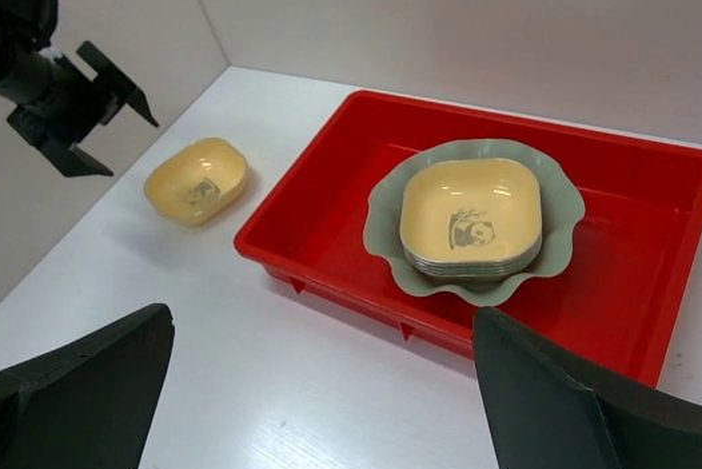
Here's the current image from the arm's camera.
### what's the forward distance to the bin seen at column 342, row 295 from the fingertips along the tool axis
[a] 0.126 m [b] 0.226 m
b

